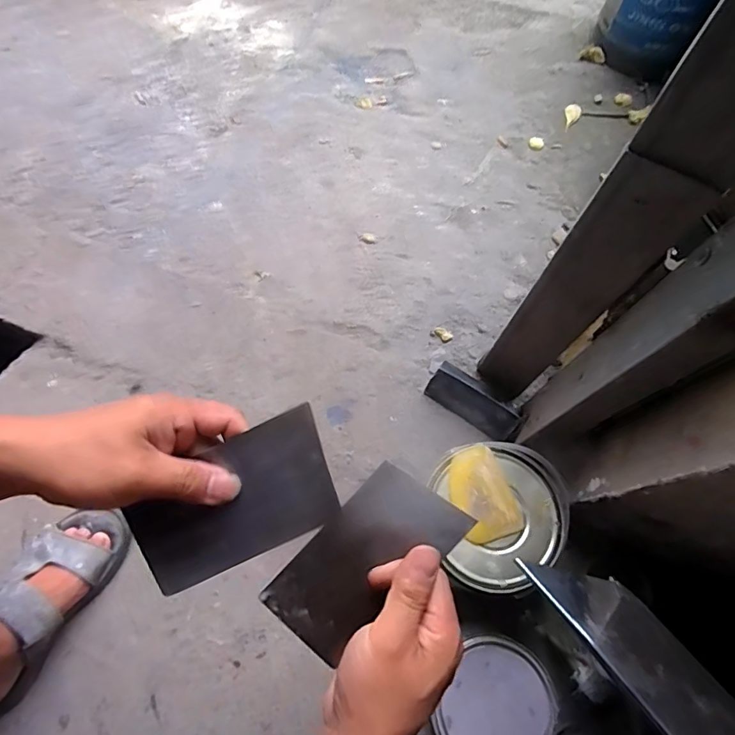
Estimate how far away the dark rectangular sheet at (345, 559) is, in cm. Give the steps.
Edge pixels: (432, 490), (295, 636)
Actual size ≈ 13.3 cm
Size in pixels = sqrt((432 - 295)^2 + (636 - 490)^2) = 200 px
Focal length ≈ 470 px
Distance = focal length * actual size / size in pixels = 470 * 13.3 / 200 = 31.3 cm
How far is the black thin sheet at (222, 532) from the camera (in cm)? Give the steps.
Edge pixels: (138, 546), (325, 458)
Actual size ≈ 12.9 cm
Size in pixels = sqrt((325 - 138)^2 + (546 - 458)^2) = 207 px
Distance = focal length * actual size / size in pixels = 470 * 12.9 / 207 = 29.3 cm
